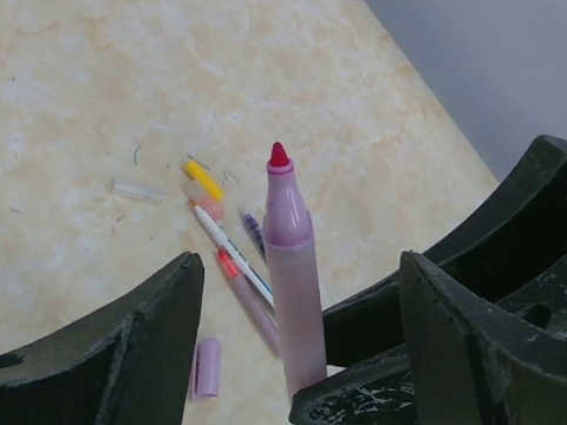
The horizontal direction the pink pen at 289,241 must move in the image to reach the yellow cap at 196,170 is left.
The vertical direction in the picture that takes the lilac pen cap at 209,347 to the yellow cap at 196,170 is up.
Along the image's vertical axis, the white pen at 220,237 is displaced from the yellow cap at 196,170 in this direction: down.
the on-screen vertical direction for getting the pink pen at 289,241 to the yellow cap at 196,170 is up
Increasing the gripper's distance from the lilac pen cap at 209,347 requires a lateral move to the right.
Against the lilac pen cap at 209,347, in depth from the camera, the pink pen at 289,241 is closer.
